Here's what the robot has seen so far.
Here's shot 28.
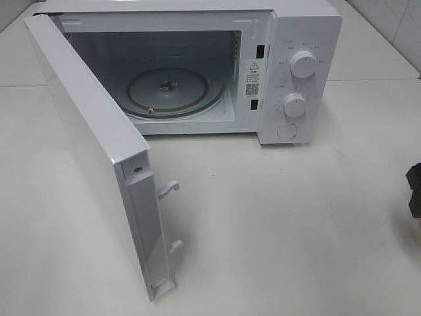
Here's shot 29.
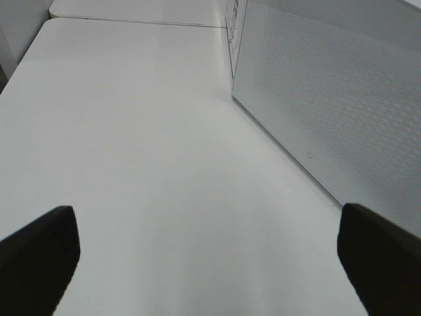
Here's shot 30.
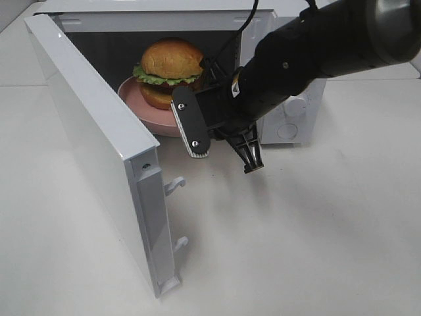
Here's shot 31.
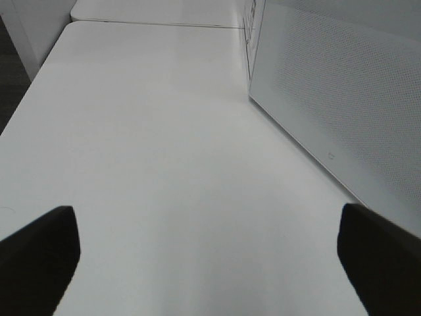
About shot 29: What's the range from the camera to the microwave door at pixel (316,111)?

It's about 38.6 cm away.

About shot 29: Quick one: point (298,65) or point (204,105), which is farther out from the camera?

My answer is point (204,105).

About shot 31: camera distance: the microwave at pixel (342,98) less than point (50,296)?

No.

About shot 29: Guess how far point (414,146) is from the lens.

The camera is 29.4 cm from point (414,146).

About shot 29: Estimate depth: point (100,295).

About 31.7 cm.

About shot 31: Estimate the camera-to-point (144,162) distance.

Estimated at 44.7 cm.

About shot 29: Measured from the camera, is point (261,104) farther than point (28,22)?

No.

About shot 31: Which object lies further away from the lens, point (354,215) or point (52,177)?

Point (52,177).

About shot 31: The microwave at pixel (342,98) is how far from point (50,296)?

I get 34.9 cm.

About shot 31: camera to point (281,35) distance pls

Maybe 43.0 cm.

